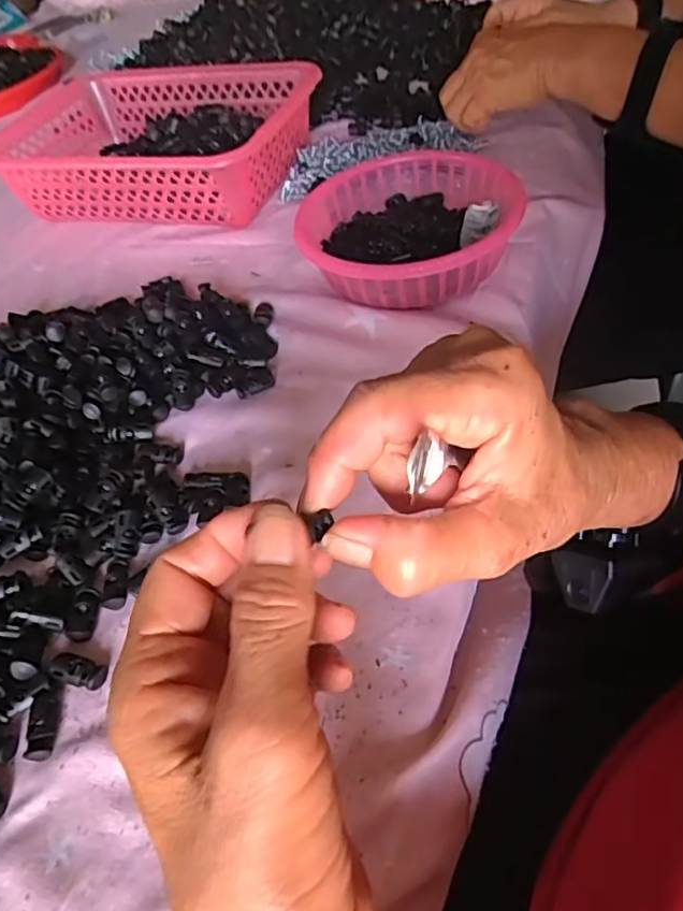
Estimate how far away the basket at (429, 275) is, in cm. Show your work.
Opposite edges: (293, 228), (518, 228)
True size ≈ 18.0 cm
Size in the image = 518 − 293 = 225 px
Focal length ≈ 620 px
Depth = focal length × true size / size in the image = 620 × 18.0 / 225 = 49.6 cm
